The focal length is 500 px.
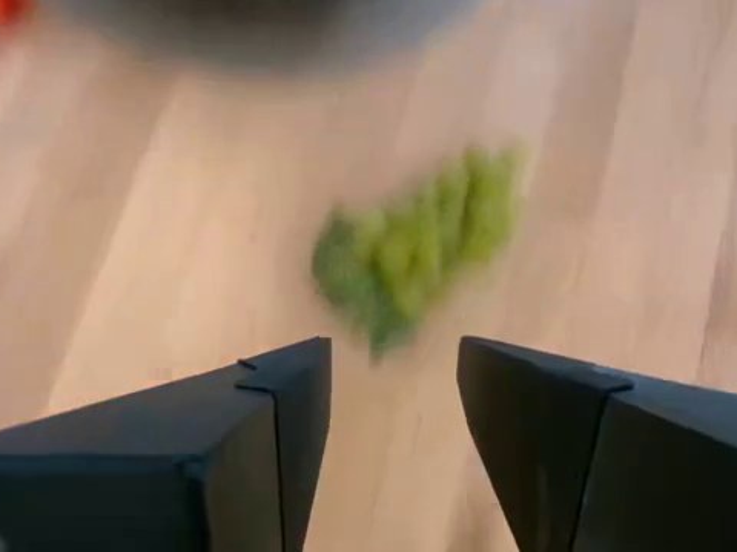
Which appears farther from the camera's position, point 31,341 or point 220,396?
point 31,341

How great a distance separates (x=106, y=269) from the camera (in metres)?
0.27

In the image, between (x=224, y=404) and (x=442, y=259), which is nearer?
(x=224, y=404)

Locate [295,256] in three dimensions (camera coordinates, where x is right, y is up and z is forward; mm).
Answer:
(-44, 11, 296)

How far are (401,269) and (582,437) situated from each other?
0.20 m

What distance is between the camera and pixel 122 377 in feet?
0.87

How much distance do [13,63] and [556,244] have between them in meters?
0.35

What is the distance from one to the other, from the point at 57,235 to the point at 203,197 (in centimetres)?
8.3

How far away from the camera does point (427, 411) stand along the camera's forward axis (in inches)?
11.72

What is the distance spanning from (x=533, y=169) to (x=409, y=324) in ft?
0.46

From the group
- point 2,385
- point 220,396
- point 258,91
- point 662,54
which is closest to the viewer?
point 220,396

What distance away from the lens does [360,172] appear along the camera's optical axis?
314mm

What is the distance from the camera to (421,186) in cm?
32.1

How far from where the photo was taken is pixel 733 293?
35.8 centimetres

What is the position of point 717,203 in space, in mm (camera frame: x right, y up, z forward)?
(252, 53, 367)

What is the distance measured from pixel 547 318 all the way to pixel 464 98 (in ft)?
0.51

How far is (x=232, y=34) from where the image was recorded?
310 mm

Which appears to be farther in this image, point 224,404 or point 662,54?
point 662,54

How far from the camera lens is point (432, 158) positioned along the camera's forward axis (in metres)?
0.33

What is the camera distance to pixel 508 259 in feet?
1.07

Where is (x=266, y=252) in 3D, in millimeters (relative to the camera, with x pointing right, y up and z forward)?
(-61, 14, 293)

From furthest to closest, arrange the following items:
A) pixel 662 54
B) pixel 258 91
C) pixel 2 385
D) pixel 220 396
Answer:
1. pixel 662 54
2. pixel 258 91
3. pixel 2 385
4. pixel 220 396

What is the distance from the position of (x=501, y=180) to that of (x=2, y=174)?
0.28 m
